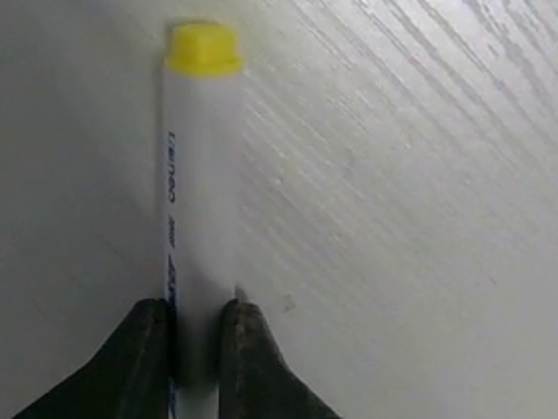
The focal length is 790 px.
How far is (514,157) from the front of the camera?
0.147m

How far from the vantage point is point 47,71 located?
0.130 meters

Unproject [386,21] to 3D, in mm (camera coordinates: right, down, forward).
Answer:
(18, -32, 135)

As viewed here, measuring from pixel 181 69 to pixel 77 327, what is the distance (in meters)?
0.054

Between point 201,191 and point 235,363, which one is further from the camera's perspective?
point 201,191

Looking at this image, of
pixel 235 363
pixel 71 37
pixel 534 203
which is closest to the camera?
pixel 235 363

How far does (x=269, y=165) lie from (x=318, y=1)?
29 millimetres

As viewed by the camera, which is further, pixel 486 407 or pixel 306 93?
pixel 486 407

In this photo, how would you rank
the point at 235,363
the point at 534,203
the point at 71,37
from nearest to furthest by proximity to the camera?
the point at 235,363
the point at 71,37
the point at 534,203

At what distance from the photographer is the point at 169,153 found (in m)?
0.136

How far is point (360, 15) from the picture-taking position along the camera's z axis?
0.440ft

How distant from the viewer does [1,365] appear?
147 mm

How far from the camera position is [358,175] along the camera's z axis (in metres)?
0.144

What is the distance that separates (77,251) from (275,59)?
0.049 meters

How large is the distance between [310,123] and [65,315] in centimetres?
5.8

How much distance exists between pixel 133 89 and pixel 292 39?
0.092ft

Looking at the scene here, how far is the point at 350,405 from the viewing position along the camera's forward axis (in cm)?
16.1

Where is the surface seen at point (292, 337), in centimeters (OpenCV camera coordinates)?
(0.2, 2.5, 15.3)

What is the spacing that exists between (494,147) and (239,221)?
0.048 meters

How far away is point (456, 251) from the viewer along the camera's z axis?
15.2 centimetres

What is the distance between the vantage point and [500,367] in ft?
0.532

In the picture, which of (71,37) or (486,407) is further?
(486,407)

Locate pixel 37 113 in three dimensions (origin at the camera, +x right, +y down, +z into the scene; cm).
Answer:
(-4.1, -1.6, 13.2)
